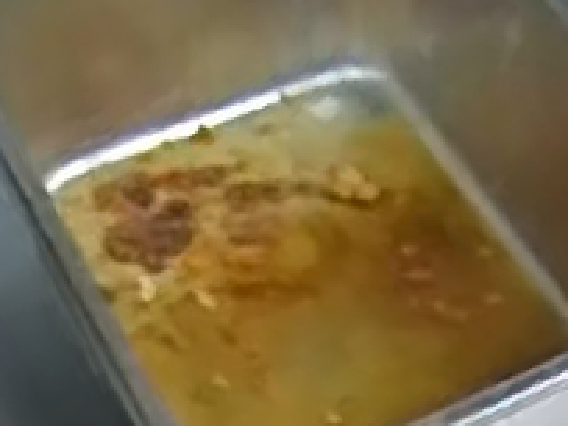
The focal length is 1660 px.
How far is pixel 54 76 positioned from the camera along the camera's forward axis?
84.2 cm

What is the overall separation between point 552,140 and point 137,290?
213 millimetres

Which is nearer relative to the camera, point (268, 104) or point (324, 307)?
point (324, 307)

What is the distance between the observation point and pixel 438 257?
82.8 centimetres

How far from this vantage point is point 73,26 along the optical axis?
0.834 meters

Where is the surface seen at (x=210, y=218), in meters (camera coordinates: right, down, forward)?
(-0.037, 0.003, 0.841)

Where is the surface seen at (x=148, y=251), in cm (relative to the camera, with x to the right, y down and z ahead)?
(-6.6, 1.9, 82.3)

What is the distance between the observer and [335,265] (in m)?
0.828

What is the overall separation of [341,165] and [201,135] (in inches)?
2.96

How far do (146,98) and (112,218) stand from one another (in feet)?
0.239

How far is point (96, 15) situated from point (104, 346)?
0.869ft

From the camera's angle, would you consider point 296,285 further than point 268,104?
No

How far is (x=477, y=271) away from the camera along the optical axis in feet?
2.706

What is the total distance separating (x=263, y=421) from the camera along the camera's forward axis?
2.478ft

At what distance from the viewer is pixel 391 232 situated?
825 mm

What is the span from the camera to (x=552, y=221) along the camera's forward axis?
0.790 meters

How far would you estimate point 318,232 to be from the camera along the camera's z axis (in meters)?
0.836

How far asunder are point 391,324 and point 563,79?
14.3cm

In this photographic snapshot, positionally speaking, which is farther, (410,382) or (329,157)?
(329,157)

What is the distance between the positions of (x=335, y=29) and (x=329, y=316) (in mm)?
172

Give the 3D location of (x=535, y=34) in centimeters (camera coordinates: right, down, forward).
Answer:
(11.4, -8.1, 74.3)
